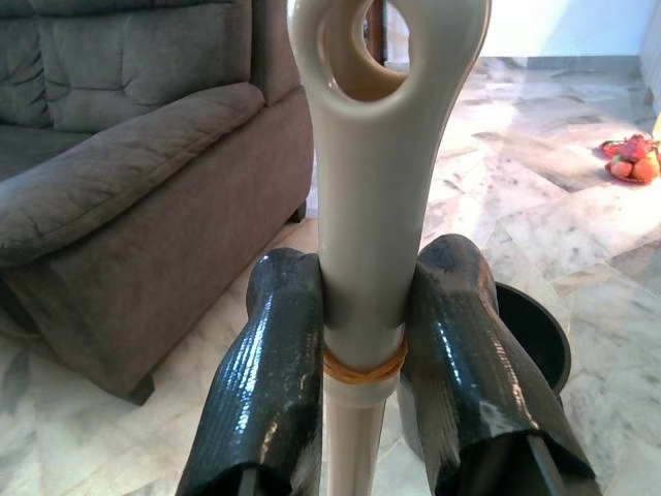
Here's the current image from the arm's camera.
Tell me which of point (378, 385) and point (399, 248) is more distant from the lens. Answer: That's point (378, 385).
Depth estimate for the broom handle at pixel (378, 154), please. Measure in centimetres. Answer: Close to 6.6 centimetres.
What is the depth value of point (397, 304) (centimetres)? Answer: Looks like 8.9 centimetres.
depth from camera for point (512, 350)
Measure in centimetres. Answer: Depth: 6.3 centimetres.
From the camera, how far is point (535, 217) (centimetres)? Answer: Maybe 138.6 centimetres.
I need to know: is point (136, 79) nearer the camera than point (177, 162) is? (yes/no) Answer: No.
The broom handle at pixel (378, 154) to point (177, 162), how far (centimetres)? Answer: They're about 87.0 centimetres apart.
